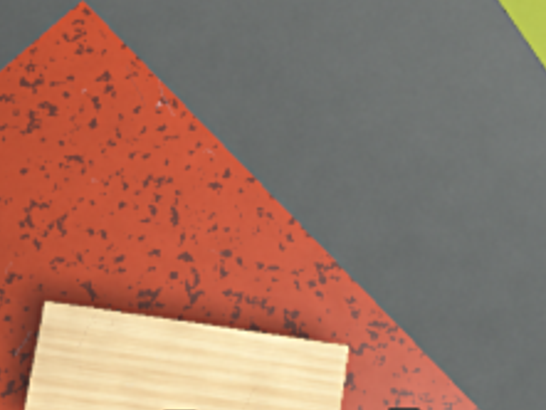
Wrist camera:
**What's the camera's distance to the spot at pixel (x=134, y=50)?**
around 39.0 centimetres

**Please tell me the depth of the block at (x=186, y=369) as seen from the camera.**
around 33.5 centimetres

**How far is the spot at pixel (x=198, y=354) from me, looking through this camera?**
around 33.6 centimetres

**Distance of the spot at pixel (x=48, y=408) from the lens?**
around 33.2 centimetres

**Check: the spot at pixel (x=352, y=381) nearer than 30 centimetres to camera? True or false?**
false

